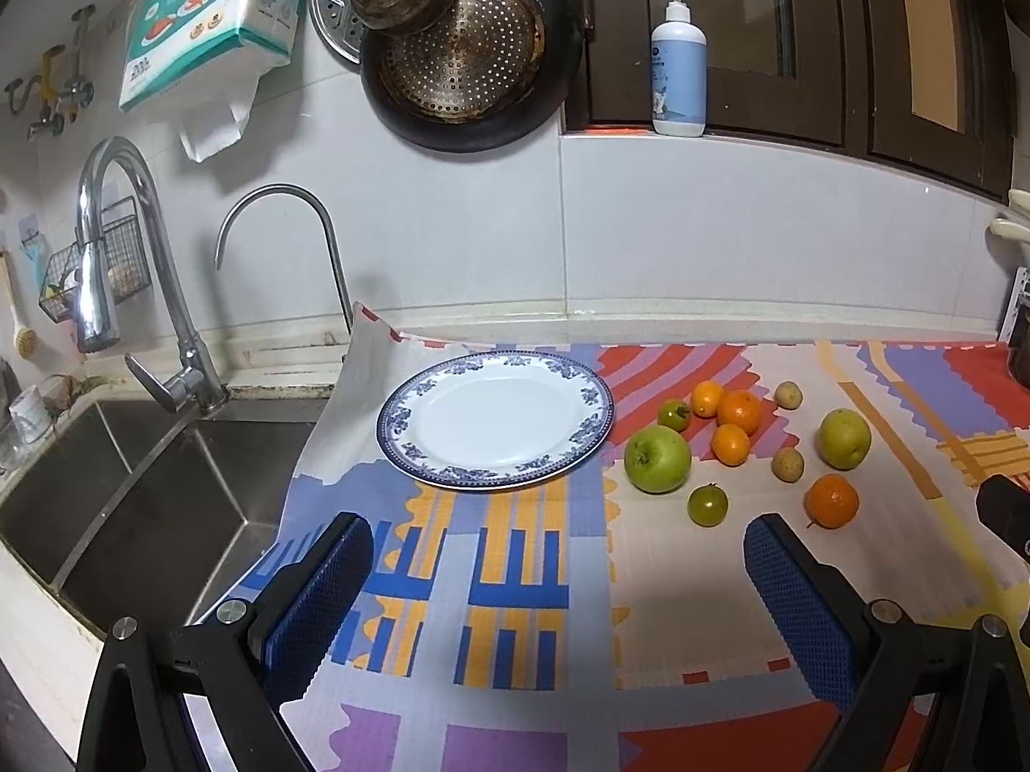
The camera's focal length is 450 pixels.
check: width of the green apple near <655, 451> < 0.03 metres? nope
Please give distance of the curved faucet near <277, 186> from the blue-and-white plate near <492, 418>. 0.304 metres
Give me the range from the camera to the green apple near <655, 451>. 0.314 metres
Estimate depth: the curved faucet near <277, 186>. 0.321 metres
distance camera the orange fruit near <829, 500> 0.272 metres
